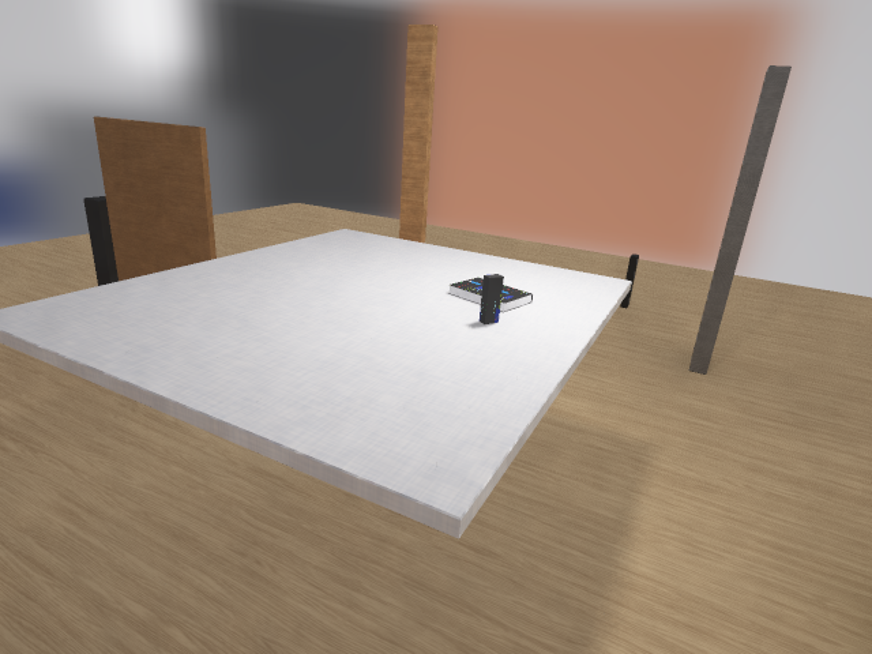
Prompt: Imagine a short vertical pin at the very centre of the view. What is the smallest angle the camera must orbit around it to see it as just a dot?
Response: 69°.

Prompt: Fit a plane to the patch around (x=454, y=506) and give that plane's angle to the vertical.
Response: 89°.

